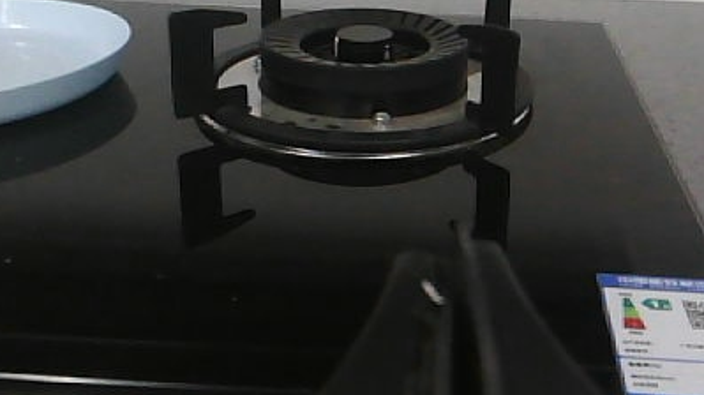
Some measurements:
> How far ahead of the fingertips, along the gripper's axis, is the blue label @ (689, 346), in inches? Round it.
5
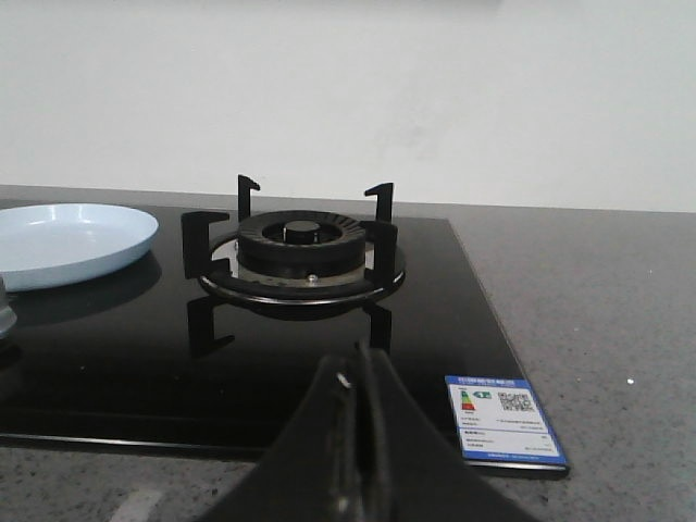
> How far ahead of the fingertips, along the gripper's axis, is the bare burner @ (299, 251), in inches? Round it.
11
